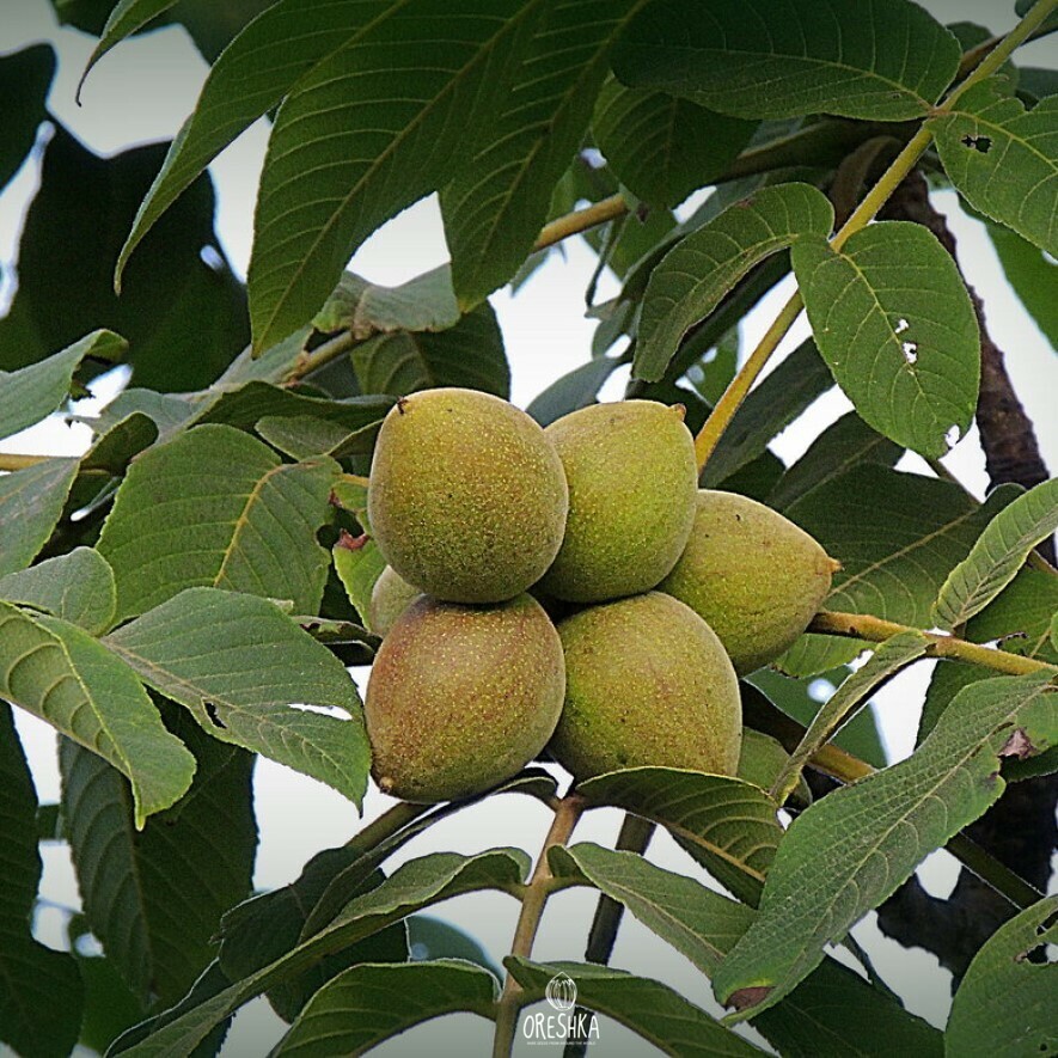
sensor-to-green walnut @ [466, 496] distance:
522 millimeters
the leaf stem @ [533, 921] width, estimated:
4 millimeters
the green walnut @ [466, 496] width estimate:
46 millimeters
